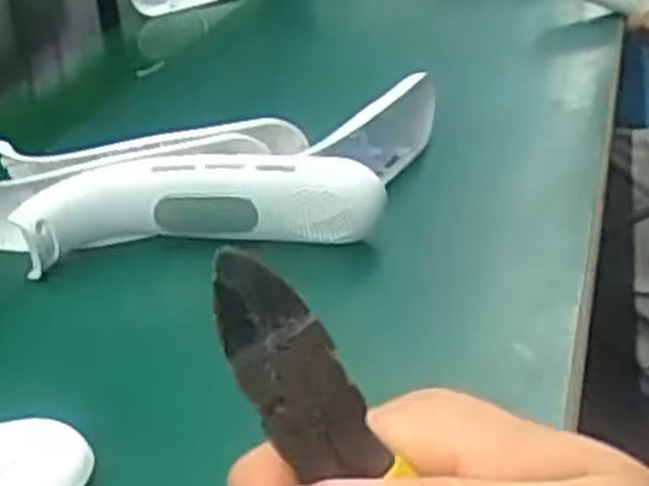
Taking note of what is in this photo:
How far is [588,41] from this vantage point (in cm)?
87.7

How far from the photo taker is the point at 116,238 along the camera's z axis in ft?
1.827

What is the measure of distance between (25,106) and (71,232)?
1196 millimetres

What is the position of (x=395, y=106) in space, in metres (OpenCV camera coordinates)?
(0.042, -0.083, 0.599)

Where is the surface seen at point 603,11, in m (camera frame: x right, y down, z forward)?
(0.257, -0.213, 0.938)

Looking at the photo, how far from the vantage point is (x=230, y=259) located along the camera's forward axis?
17.3cm

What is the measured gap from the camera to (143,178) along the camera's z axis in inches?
21.07

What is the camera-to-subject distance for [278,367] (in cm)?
17.5

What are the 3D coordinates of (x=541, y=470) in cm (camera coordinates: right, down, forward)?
(4.2, 4.5, 18.7)

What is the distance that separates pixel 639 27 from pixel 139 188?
1.769 ft

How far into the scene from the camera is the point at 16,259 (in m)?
0.551

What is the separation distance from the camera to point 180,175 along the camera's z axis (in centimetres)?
53.5

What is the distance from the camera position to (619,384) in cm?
104.3

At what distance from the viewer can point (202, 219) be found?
54.4cm

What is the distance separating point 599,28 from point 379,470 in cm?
78.4

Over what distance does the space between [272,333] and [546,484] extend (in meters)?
0.060

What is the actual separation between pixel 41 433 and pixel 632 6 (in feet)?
2.484
